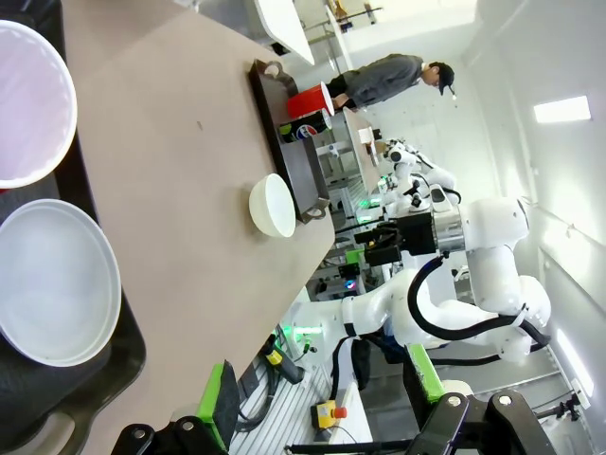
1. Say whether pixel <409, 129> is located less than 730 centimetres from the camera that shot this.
Yes.
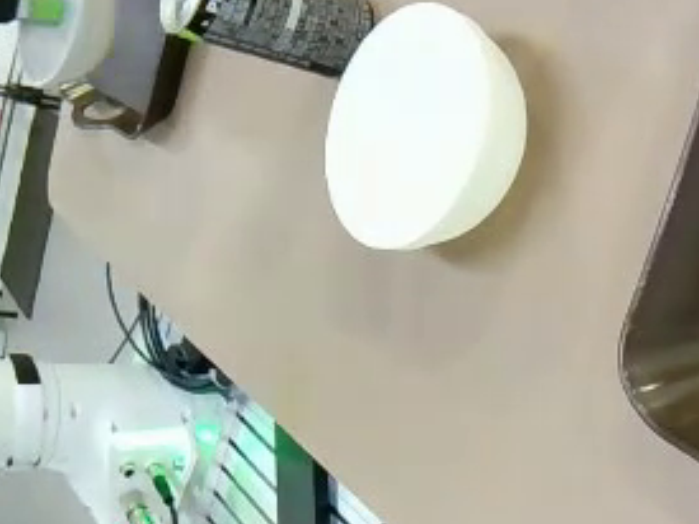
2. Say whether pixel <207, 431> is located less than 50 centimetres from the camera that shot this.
No.
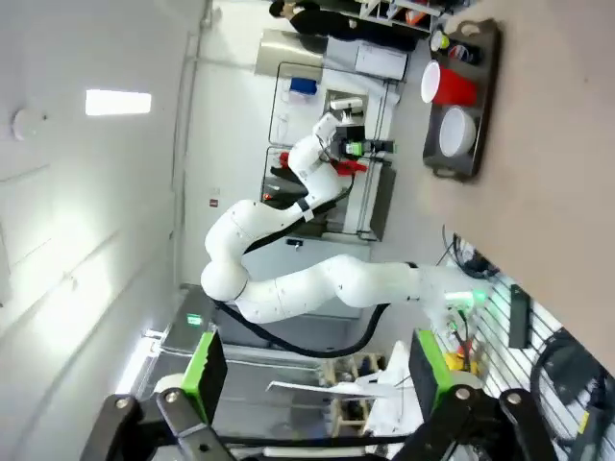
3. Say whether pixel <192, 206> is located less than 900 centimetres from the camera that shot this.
Yes.
